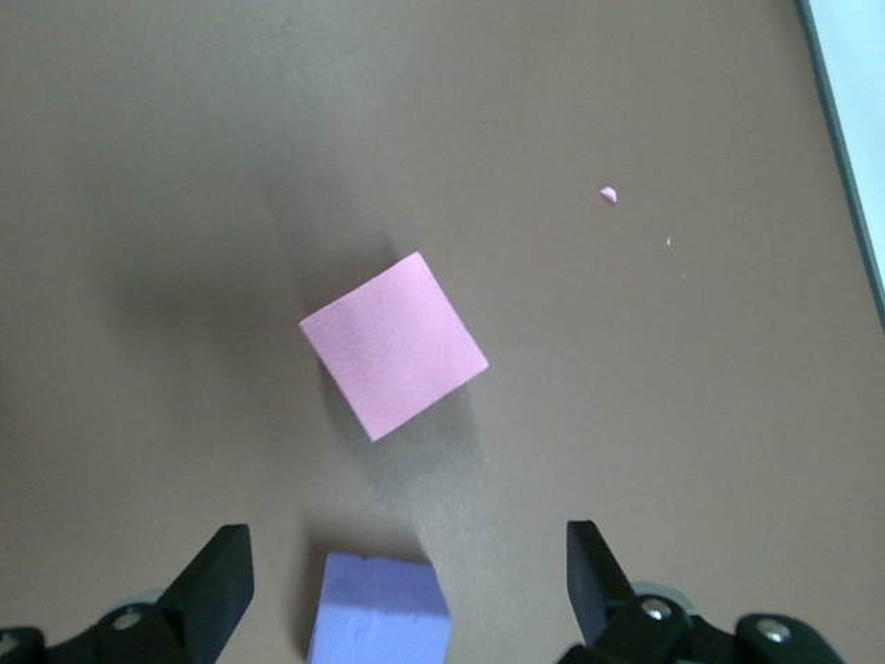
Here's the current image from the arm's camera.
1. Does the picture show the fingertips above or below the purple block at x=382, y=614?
above
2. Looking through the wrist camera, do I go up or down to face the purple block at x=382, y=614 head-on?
down
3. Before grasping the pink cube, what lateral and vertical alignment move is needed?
left: 0.011 m, up: 0.049 m
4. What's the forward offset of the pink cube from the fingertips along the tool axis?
0.072 m
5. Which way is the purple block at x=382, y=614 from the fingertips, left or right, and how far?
left: 0.016 m
